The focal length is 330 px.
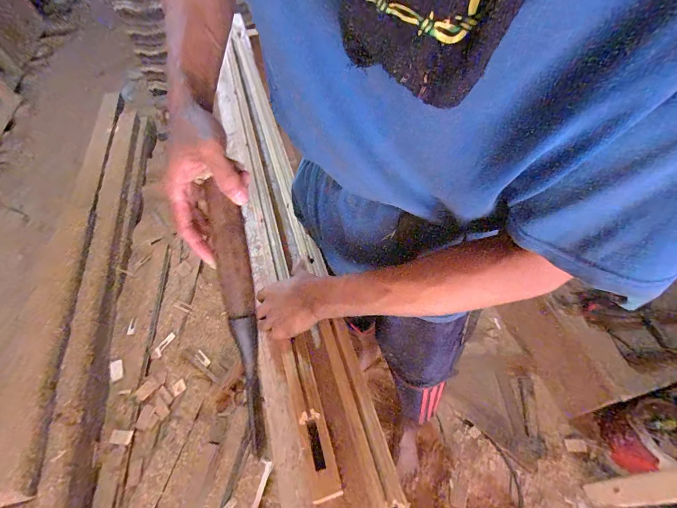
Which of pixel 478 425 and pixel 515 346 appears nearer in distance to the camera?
pixel 478 425

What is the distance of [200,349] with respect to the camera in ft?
3.970

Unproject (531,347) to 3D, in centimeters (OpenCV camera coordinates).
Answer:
(72.4, 35.2, 125.9)

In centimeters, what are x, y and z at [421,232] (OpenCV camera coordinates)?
(9.3, -2.4, 37.3)

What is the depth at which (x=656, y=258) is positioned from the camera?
0.718 feet

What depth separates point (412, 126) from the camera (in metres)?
0.282

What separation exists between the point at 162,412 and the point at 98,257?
2.306ft

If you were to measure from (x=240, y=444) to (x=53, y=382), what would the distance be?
0.618 m

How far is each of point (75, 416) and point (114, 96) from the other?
2.031 metres

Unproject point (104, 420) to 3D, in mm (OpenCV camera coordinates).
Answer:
(-758, 538, 1082)

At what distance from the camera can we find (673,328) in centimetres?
101.0

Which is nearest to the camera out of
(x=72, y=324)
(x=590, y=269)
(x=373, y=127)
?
(x=590, y=269)

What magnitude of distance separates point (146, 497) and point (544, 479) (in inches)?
45.97

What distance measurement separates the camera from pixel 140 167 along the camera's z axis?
1.869 m

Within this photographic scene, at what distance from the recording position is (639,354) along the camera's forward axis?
3.263ft

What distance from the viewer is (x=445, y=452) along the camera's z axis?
1.069m

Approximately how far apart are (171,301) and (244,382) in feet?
1.586

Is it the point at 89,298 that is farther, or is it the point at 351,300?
the point at 89,298

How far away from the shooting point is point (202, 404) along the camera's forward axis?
1096 millimetres

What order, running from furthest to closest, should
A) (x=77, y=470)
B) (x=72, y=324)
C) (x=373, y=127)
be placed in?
1. (x=72, y=324)
2. (x=77, y=470)
3. (x=373, y=127)

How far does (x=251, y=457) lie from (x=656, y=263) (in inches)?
41.72

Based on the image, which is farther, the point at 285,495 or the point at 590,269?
the point at 285,495

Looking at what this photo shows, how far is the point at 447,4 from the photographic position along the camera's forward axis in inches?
7.24
